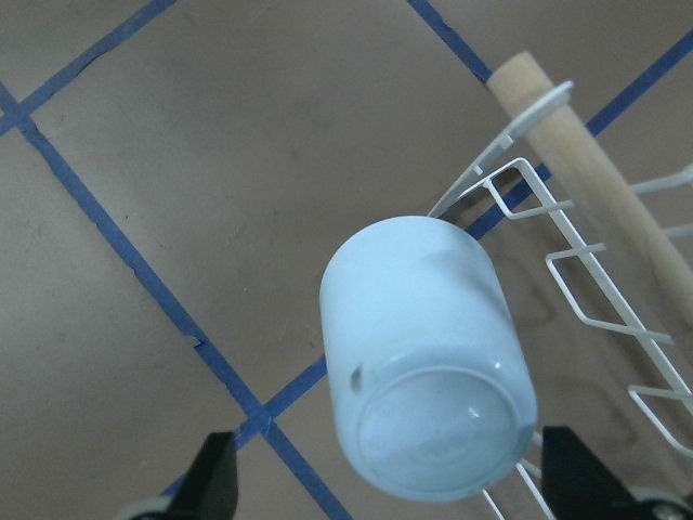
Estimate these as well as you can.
Say the depth of the surface at x=357, y=54. Answer in centimetres. Leave out the unit.
31.7
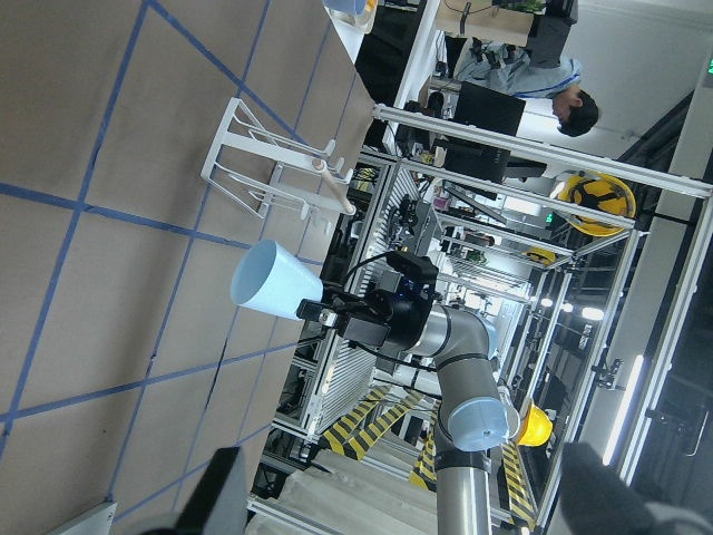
Say the depth of the surface at x=195, y=460. Answer in centimetres. Leave out the unit.
106.0
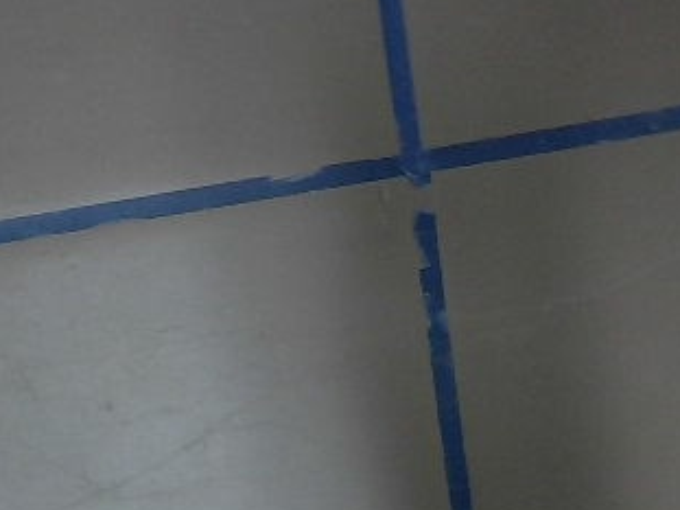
Say the depth of the surface at x=394, y=292. Answer in centimetres. Leave out the unit.
45.5
